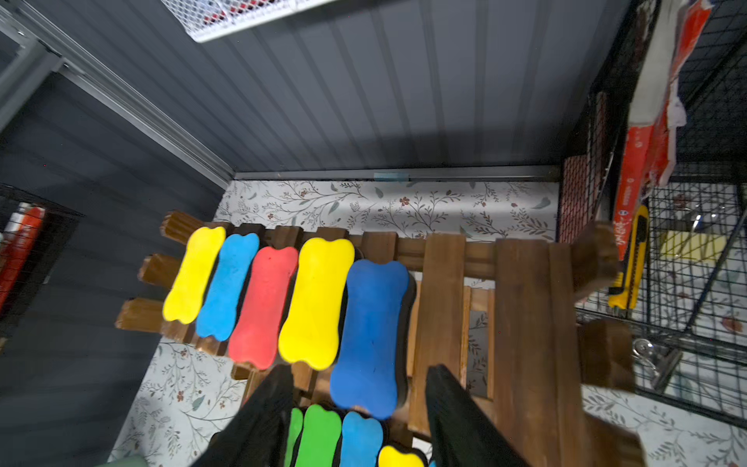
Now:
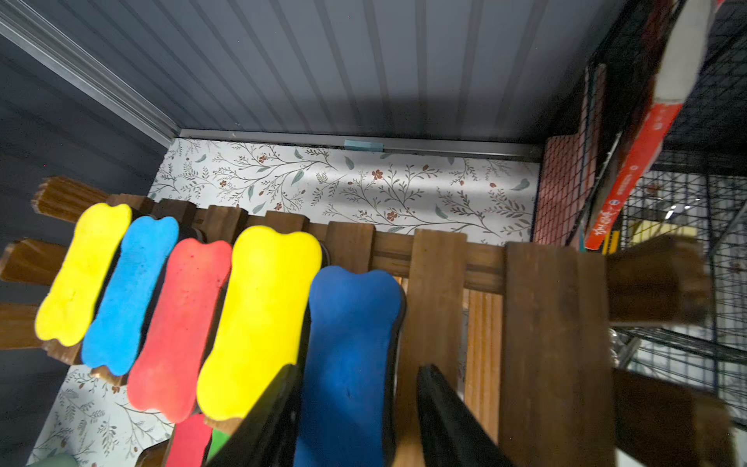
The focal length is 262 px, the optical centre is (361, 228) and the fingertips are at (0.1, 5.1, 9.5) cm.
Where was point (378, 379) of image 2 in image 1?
[392, 333]
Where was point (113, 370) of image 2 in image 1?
[218, 337]
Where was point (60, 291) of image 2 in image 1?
[179, 287]
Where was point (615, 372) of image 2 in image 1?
[578, 329]
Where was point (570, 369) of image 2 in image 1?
[543, 327]
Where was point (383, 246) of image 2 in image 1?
[404, 248]
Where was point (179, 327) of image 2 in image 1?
[263, 305]
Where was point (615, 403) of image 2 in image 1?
[579, 350]
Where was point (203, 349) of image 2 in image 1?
[280, 318]
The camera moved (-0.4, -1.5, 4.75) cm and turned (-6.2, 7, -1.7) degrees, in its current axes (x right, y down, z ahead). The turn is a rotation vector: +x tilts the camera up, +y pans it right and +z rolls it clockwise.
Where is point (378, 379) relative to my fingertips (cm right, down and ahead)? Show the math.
Match in image 1: (392, 333)
Lens distortion: small
Without the rotation = (392, 333) rotated by (6.2, -7, 1.7) degrees = (357, 301)
Parallax in y = 301 - 379 = -78 px
Pixels from centre = 301 - 228 = 73 px
Depth = (focal length · move down - pixels from centre · move ahead) / parallax = (262 · (-1.5) - 73 · 4.75) / (-78) = (-393 - 346.75) / (-78) = -739.75 / (-78) = 9.5 cm
Right of the camera ≈ 0.6 cm
Down from the camera ≈ 5.1 cm
From the fingertips = (right, down, depth) - fingertips = (0.6, 5.1, 9.5) - (0.1, 5.1, 9.5) = (0.5, 0.0, 0.0) cm
Would the fingertips close on that exact spot? yes
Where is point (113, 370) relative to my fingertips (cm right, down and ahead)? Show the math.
Match in image 1: (218, 337)
Lens distortion: small
Without the rotation = (218, 337) rotated by (6.2, -7, 1.7) degrees = (177, 307)
Parallax in x = 177 - 113 = 64 px
Pixels from centre = 177 - 361 = -184 px
Depth = (focal length · move right - pixels from centre · move ahead) / parallax = (262 · (-0.4) - (-184) · 4.75) / 64 = (-104.8 - (-874)) / 64 = 769.2 / 64 = 12.0 cm
Right of the camera ≈ -11.4 cm
Down from the camera ≈ 6.1 cm
From the fingertips = (right, down, depth) - fingertips = (-11.4, 6.1, 12.0) - (0.1, 5.1, 9.5) = (-11.5, 1.0, 2.5) cm
Would the fingertips close on that exact spot? no
